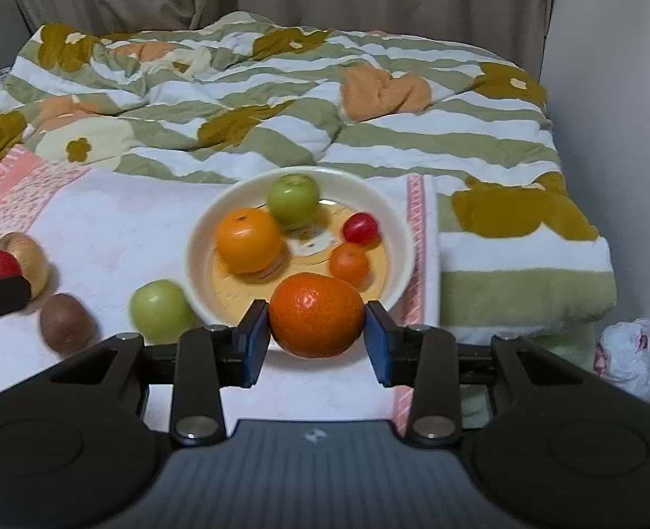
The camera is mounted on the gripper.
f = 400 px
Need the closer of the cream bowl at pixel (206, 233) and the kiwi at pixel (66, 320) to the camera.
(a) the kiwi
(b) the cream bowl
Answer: a
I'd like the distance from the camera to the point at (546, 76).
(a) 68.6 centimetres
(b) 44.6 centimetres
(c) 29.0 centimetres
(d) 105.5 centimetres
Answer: d
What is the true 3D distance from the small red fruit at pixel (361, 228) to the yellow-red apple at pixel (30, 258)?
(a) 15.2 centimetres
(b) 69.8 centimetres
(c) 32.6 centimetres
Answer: c
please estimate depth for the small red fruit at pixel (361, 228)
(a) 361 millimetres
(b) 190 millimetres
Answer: a
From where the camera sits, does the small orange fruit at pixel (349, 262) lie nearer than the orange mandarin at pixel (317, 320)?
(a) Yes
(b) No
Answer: b
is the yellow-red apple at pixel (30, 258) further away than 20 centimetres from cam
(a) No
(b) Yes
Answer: b
